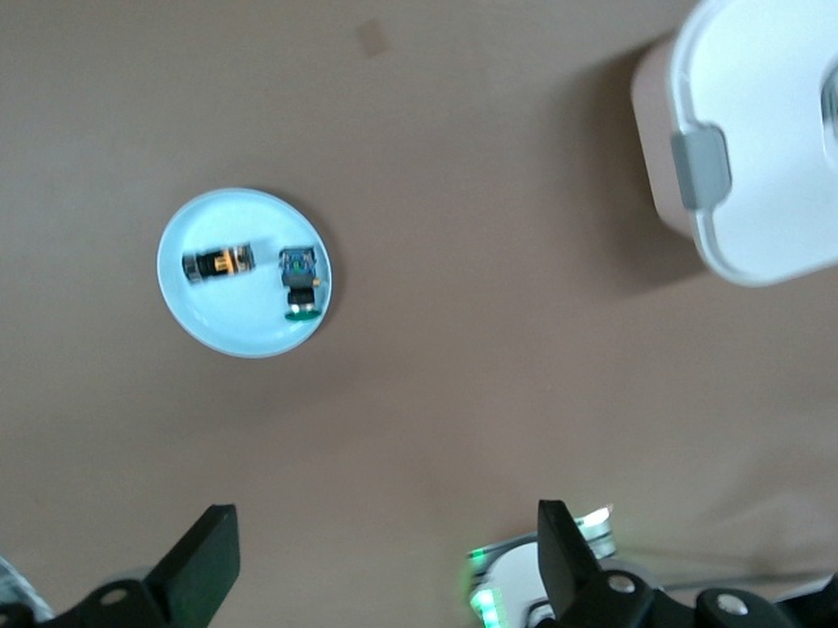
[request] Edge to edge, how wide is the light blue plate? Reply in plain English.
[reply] Looks like 0.185 meters.
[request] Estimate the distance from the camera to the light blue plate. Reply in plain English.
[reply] The depth is 0.575 meters.
